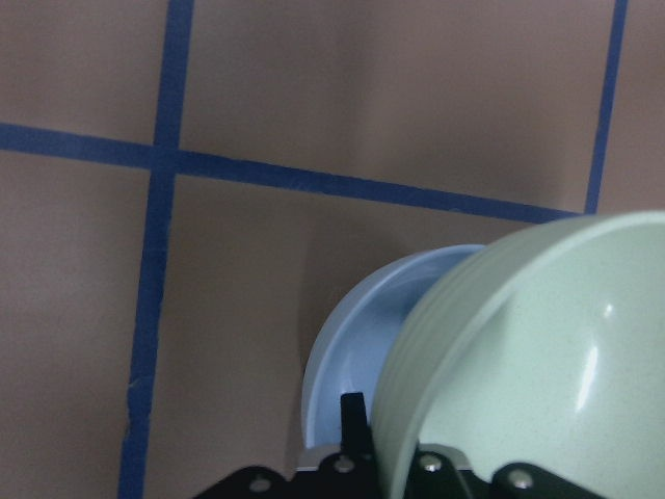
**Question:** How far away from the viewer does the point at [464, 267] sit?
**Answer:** 5.5 inches

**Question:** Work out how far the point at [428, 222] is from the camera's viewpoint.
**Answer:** 9.7 inches

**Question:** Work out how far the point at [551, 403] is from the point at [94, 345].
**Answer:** 7.0 inches

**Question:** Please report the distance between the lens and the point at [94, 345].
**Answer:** 7.7 inches

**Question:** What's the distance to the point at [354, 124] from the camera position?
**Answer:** 8.9 inches

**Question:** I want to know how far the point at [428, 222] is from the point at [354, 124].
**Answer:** 2.5 inches

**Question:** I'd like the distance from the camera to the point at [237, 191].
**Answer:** 8.3 inches

